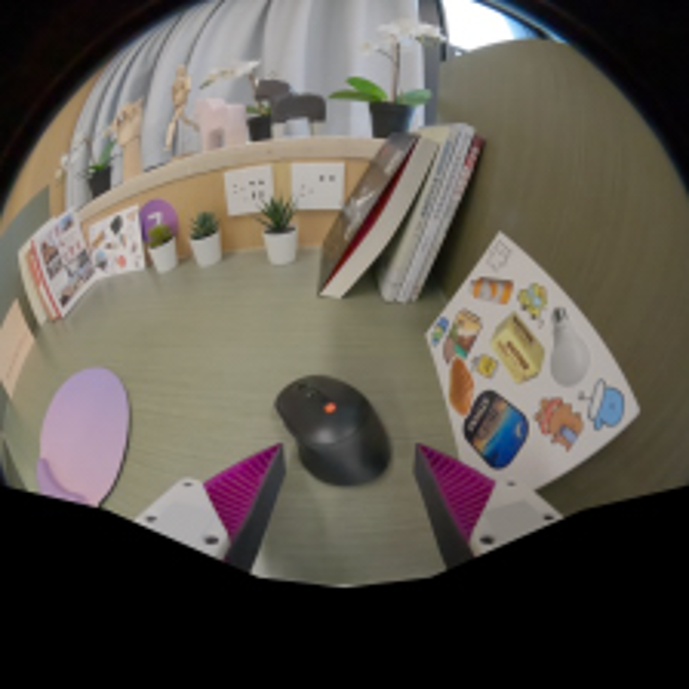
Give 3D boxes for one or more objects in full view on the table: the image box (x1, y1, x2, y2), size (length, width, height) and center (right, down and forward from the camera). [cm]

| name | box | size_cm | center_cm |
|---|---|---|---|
| black computer mouse | [274, 375, 391, 486] | [9.7, 6.3, 4.0] | [-1.0, 6.7, 20.4] |

